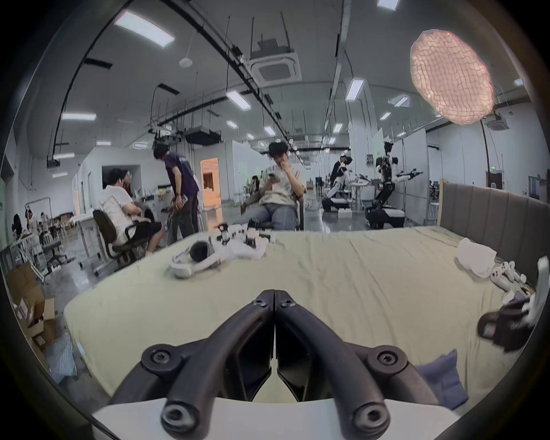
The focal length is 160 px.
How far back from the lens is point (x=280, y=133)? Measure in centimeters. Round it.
746 centimeters
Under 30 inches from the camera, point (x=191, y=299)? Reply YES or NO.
YES
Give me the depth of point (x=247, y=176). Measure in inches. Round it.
294 inches
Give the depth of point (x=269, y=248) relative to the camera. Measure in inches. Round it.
32 inches
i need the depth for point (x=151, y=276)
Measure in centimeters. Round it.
54 centimeters
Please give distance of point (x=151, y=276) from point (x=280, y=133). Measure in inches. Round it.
330 inches
